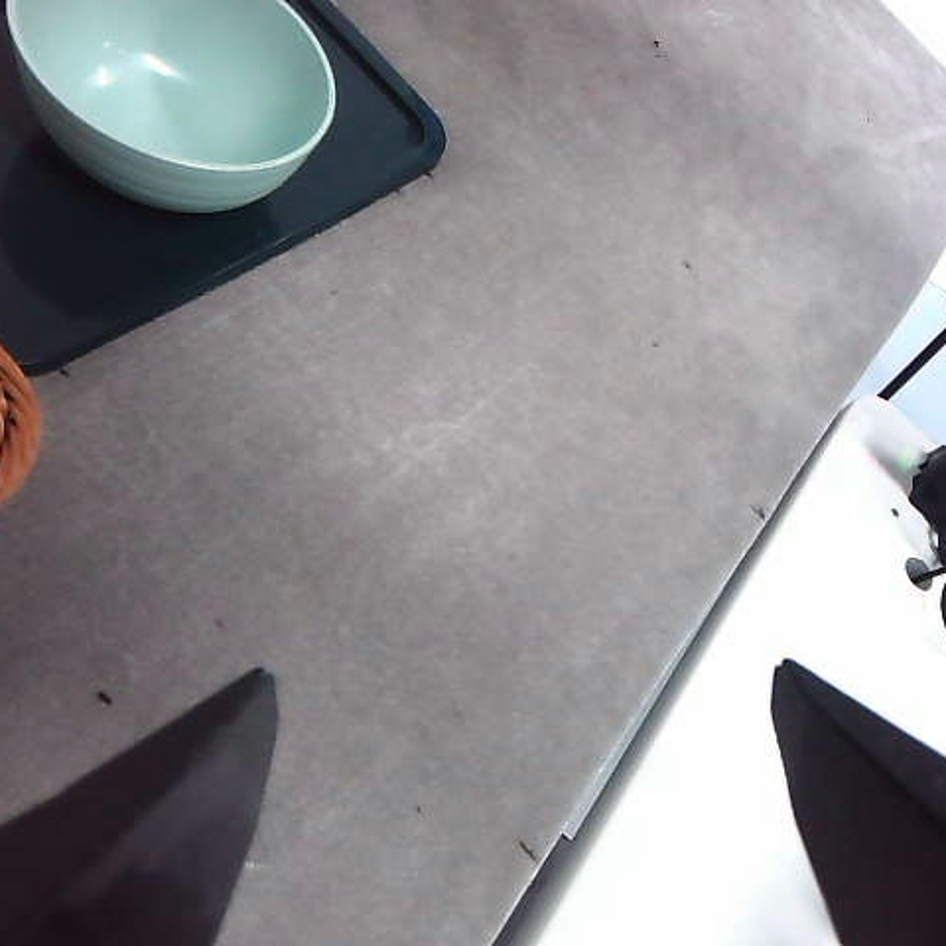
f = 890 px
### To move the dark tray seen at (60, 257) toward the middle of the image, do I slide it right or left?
right

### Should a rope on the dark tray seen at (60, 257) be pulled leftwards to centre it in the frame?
no

